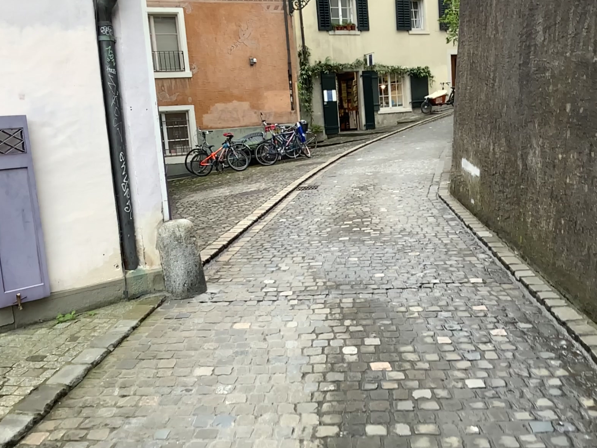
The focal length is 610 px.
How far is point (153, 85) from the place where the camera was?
439cm

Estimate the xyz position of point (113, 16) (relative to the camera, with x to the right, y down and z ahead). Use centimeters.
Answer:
(-127, -143, 418)

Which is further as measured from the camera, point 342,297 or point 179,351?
point 342,297

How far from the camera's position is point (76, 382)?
10.3 ft

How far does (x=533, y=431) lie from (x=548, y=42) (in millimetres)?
2825

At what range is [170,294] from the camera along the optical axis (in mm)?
4363

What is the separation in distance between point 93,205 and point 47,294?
0.65 metres

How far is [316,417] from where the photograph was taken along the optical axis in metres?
2.76

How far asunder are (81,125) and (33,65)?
471mm

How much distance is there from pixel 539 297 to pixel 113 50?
3.33 m

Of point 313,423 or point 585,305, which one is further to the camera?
point 585,305

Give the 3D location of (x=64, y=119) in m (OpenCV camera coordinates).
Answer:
(-1.53, -0.68, 4.00)

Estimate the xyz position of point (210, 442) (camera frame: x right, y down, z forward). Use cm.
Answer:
(-37, 92, 259)

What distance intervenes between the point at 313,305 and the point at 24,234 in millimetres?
1895

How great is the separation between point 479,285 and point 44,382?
289cm

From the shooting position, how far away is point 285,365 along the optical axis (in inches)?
129

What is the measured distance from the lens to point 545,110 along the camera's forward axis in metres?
4.27

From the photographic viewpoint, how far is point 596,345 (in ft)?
10.4

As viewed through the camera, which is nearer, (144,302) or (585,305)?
(585,305)

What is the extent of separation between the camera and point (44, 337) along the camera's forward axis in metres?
3.72

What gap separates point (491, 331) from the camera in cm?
353

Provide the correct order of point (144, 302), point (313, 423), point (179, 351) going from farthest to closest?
point (144, 302), point (179, 351), point (313, 423)

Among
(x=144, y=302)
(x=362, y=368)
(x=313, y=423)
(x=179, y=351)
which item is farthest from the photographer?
(x=144, y=302)
